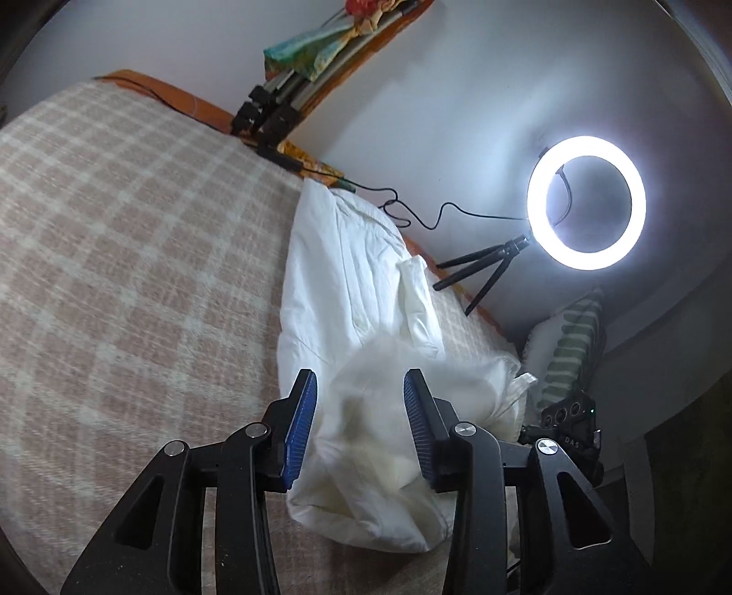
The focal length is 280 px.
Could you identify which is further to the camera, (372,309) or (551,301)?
(551,301)

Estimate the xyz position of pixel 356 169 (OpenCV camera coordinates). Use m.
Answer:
(-0.007, -0.204, 0.393)

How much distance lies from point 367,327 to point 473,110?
344 mm

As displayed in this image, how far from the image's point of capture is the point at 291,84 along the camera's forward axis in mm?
243

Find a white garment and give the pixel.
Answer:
(347, 283)

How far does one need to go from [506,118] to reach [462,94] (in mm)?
82

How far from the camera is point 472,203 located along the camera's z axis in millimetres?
441

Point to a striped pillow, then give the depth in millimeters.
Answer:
(572, 348), 649 millimeters

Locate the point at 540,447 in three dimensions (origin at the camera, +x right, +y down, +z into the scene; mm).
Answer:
(53, 43, 62)

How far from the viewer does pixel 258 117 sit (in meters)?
0.29

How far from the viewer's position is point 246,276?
0.19m

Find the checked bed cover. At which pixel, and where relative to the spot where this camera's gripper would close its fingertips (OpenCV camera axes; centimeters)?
(137, 273), offset (-13.4, -5.2, -0.3)

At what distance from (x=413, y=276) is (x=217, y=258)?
252 millimetres

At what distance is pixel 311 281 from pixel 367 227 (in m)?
0.18

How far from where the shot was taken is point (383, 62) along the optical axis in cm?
26.6

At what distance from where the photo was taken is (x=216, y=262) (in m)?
0.18

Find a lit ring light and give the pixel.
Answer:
(585, 201)

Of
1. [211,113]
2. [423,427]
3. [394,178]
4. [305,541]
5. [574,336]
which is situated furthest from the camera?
[574,336]

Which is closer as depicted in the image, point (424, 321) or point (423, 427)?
point (423, 427)

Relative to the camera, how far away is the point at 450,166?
390 millimetres

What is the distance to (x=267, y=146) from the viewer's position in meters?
0.30
